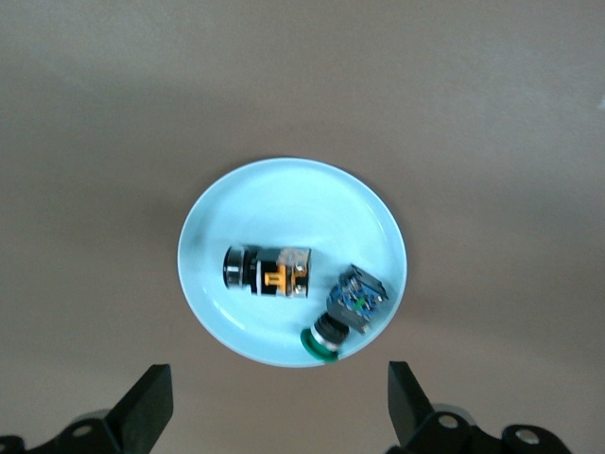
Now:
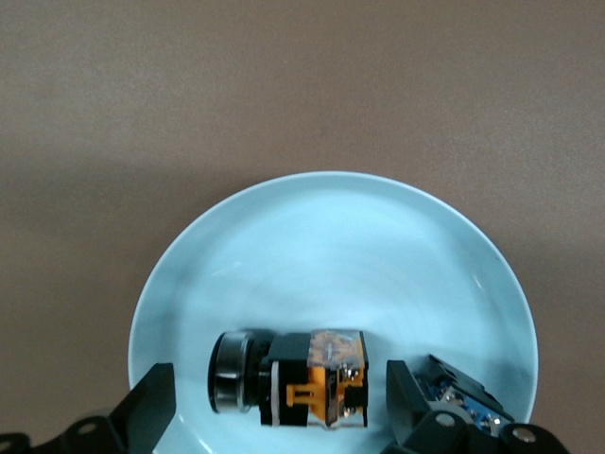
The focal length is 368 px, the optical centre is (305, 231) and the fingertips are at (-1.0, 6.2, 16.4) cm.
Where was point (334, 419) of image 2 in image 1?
[289, 292]
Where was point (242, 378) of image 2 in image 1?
[241, 271]
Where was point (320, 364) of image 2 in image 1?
[283, 264]
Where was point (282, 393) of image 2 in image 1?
[262, 278]
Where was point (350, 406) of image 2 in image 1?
[299, 286]
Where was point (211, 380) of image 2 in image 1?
[224, 271]
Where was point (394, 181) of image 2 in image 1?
[328, 165]
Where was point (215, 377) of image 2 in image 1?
[226, 270]
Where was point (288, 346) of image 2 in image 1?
[267, 254]
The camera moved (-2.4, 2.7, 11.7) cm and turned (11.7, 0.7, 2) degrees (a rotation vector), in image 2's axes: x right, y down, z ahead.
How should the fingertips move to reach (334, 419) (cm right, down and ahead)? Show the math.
In image 1: (289, 292)
Lens distortion: small
Without the rotation = (289, 292) rotated by (-11.7, -0.7, -2) degrees = (287, 374)
Disparity in x = 287 - 334 = -47 px
Pixels from centre = 287 - 305 = -18 px
Depth = (focal length * move right - pixels from centre * move ahead) / disparity = (368 * (-2.4) - (-18) * 11.7) / (-47) = (-883.2 - (-210.6)) / (-47) = -672.6 / (-47) = 14.3 cm
Right of the camera = (x - centre x) * depth / focal length = (334 - 305) * 14.3 / 368 = 1.1 cm
Down from the camera = (y - centre y) * depth / focal length = (419 - 231) * 14.3 / 368 = 7.3 cm
Offset = (right, down, depth) - fingertips = (1.1, 7.3, 14.3) - (-1.0, 6.2, 16.4) = (2.1, 1.1, -2.1) cm
Is that point where the fingertips would close? maybe
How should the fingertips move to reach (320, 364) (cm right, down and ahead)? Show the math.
In image 1: (283, 264)
Lens distortion: small
Without the rotation = (283, 264) rotated by (-11.7, -0.7, -2) degrees = (280, 343)
Disparity in x = 280 - 320 = -40 px
Pixels from centre = 280 - 305 = -25 px
Depth = (focal length * move right - pixels from centre * move ahead) / disparity = (368 * (-2.4) - (-25) * 11.7) / (-40) = (-883.2 - (-292.5)) / (-40) = -590.7 / (-40) = 14.8 cm
Right of the camera = (x - centre x) * depth / focal length = (320 - 305) * 14.8 / 368 = 0.6 cm
Down from the camera = (y - centre y) * depth / focal length = (364 - 231) * 14.8 / 368 = 5.3 cm
Offset = (right, down, depth) - fingertips = (0.6, 5.3, 14.8) - (-1.0, 6.2, 16.4) = (1.6, -0.9, -1.6) cm
Is that point where the fingertips would close? yes
